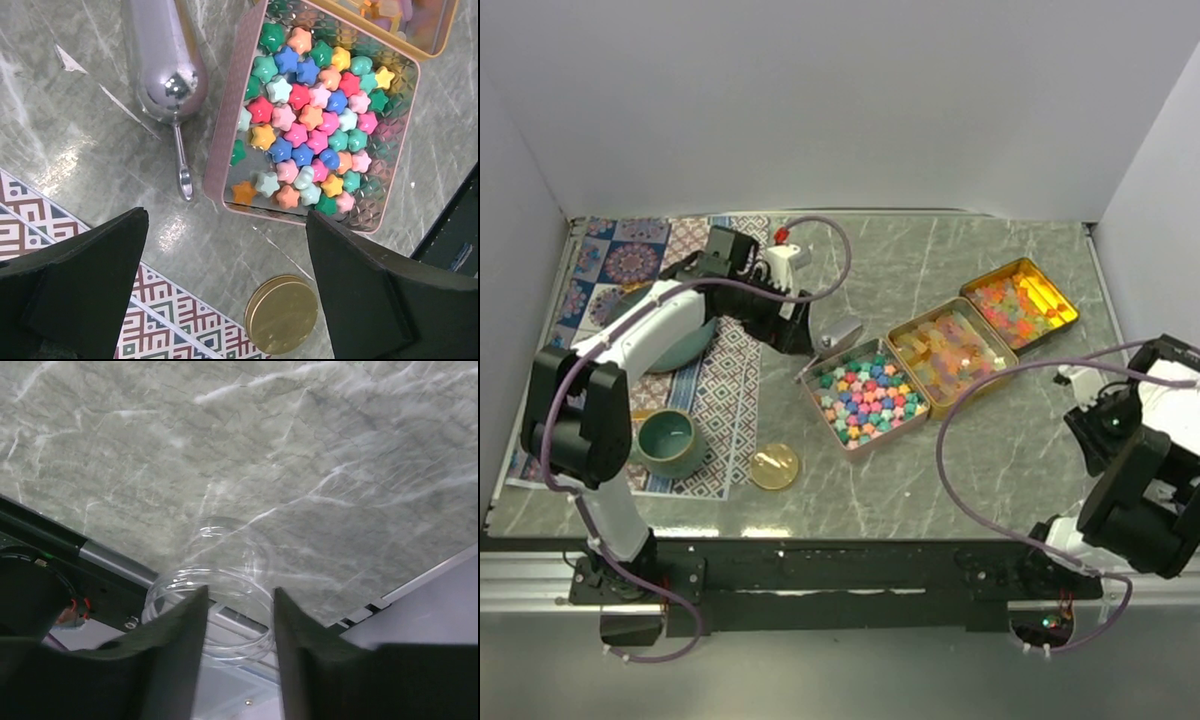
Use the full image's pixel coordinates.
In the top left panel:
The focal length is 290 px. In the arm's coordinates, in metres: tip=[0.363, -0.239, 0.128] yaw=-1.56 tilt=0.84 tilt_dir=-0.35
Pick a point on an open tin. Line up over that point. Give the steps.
Open tin: at (231, 112)
Where the gripper would land: (185, 189)
Error right in the picture ≈ 0.031 m
Error up in the picture ≈ 0.063 m
Picture right, in the arm's axes = (cos(yaw), sin(yaw)) = (cos(-1.56), sin(-1.56)) = (0.011, -1.000)
Picture up, in the arm's axes = (-sin(yaw), cos(yaw)) = (1.000, 0.011)
Move = error right × picture right + error up × picture up = 0.031 × (0.011, -1.000) + 0.063 × (1.000, 0.011) = (0.063, -0.030) m
Goal = tip + move = (0.363, -0.239) + (0.063, -0.030) = (0.426, -0.269) m
Distance to move = √(0.063² + (-0.030)²) = 0.070 m
Lined up already (within 0.02 m)? 0.070 ≥ 0.02, so no
